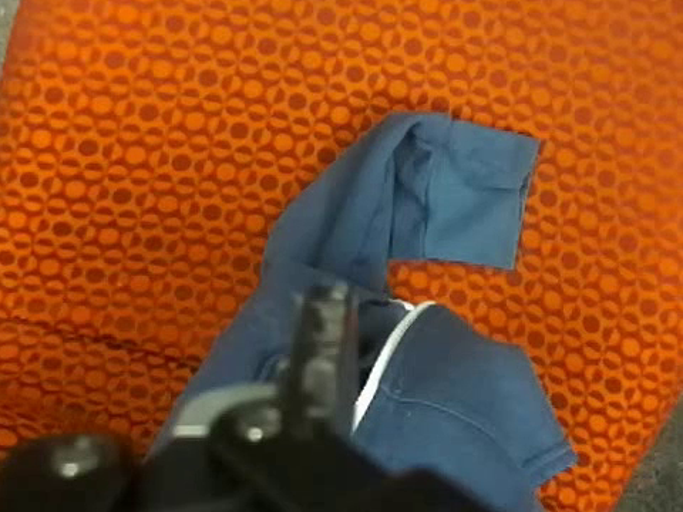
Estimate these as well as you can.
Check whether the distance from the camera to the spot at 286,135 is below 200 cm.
yes

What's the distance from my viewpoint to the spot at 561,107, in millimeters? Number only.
656

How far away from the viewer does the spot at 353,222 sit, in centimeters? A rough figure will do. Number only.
67

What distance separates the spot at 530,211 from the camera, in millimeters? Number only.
676

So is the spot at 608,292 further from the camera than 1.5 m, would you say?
no

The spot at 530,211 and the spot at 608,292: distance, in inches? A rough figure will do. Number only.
3

